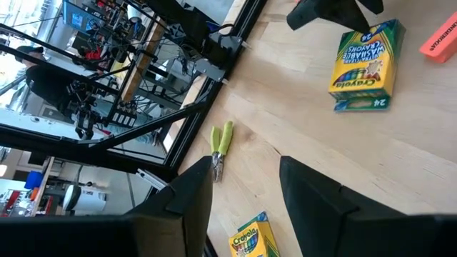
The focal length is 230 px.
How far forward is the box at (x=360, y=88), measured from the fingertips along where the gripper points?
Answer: Something like 19.2 centimeters.
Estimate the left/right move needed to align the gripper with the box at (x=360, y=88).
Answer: It's 15.6 centimeters right.
